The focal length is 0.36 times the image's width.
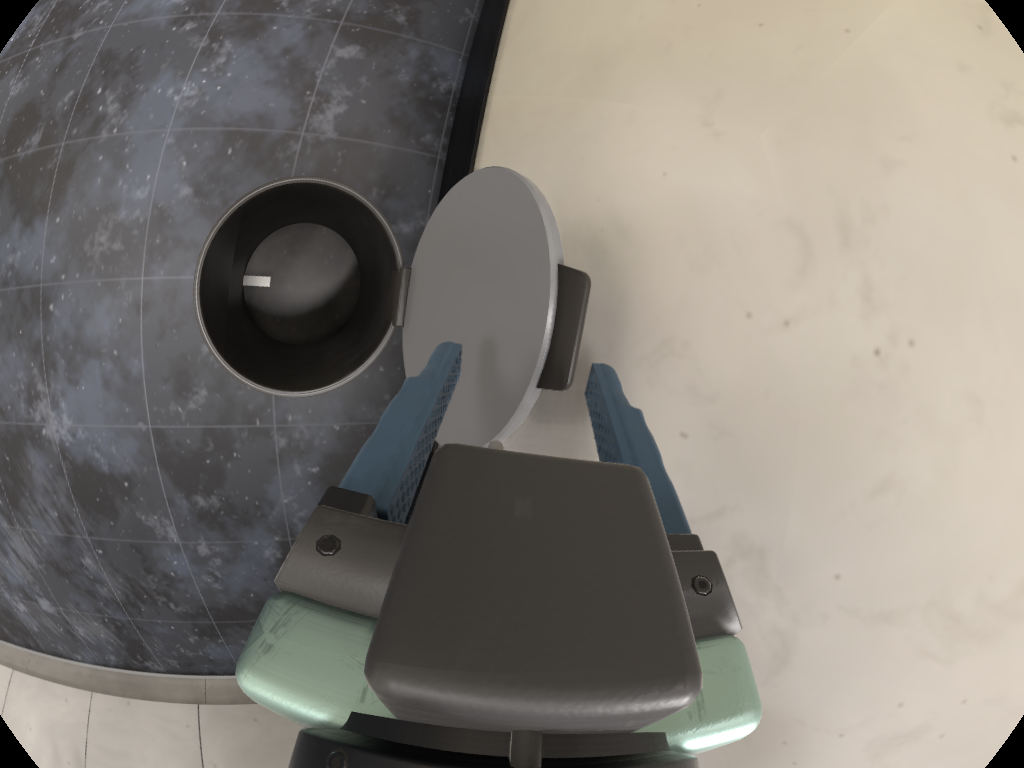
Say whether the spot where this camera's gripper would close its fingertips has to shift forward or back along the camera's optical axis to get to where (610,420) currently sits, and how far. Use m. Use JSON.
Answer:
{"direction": "back", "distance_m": 0.046}

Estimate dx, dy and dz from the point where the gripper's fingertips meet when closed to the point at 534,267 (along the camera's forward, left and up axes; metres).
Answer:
(0.053, -0.008, 0.066)

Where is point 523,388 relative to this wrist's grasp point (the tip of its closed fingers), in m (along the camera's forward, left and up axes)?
(0.061, -0.001, -0.010)

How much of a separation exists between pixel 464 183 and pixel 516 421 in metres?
0.218

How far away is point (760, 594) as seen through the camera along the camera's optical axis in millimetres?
199

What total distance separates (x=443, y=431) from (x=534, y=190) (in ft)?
0.692

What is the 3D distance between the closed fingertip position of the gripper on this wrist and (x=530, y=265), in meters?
0.088

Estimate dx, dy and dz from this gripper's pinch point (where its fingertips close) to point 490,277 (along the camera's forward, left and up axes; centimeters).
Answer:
(9.2, 2.2, 7.1)

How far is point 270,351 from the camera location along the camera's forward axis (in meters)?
0.497

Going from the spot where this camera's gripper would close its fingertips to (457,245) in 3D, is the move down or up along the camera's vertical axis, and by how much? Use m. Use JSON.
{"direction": "up", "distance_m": 0.114}

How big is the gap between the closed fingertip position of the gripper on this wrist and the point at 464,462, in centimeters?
12.3

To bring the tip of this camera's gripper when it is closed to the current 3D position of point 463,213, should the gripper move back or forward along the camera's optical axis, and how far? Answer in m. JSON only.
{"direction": "forward", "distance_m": 0.128}

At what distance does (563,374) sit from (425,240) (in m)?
0.244

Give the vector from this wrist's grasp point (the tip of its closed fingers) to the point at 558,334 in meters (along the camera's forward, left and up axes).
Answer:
(0.042, -0.021, 0.022)

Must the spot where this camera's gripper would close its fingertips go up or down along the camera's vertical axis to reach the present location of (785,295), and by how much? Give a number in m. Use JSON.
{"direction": "up", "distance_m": 0.053}

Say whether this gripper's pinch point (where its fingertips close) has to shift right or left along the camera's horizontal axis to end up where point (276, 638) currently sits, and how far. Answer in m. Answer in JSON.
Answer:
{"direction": "left", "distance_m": 0.040}

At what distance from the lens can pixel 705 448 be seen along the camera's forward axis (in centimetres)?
25.4

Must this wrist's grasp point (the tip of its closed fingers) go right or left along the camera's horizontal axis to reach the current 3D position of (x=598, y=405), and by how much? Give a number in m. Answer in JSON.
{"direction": "right", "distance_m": 0.028}

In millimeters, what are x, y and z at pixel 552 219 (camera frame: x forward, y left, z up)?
(217, -26, 105)

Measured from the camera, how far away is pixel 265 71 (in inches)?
16.64
